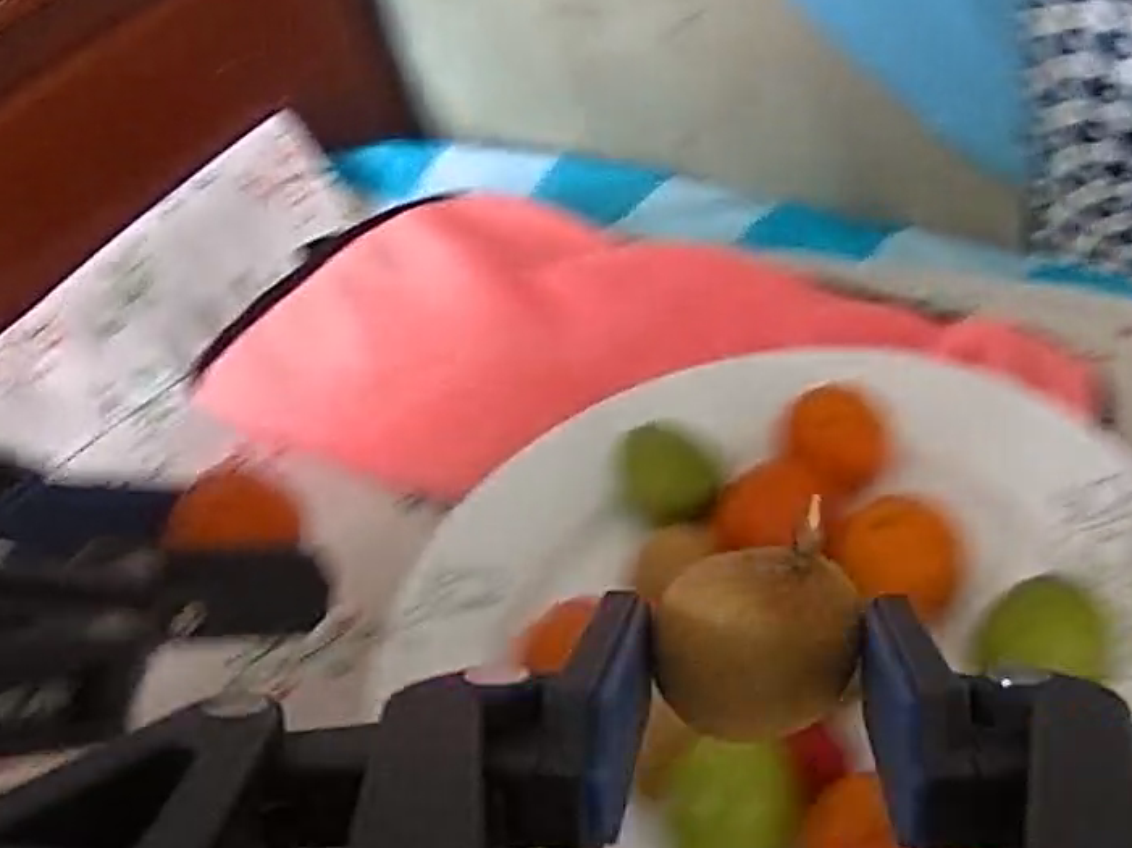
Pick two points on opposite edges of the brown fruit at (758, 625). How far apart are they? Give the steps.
Actual size ≈ 2.3 cm
Edges: (758, 549), (758, 740)
Size in the image = 740 - 549 = 191 px
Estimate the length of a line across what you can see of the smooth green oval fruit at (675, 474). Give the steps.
Actual size ≈ 2.8 cm
Edges: (617, 474), (722, 474)
Size in the image = 722 - 617 = 105 px
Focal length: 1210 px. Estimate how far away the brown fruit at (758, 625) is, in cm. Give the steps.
Distance = focal length · actual size / size in the image = 1210 · 2.3 / 191 = 14.6 cm
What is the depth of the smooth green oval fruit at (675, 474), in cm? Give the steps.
Distance = focal length · actual size / size in the image = 1210 · 2.8 / 105 = 32.3 cm
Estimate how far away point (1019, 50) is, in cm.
40.8
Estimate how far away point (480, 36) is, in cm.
53.5
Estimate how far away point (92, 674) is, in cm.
14.7
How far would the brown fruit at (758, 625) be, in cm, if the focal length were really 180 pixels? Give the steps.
Distance = focal length · actual size / size in the image = 180 · 2.3 / 191 = 2.2 cm
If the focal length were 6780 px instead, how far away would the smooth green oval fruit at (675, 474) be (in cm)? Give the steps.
Distance = focal length · actual size / size in the image = 6780 · 2.8 / 105 = 180.8 cm
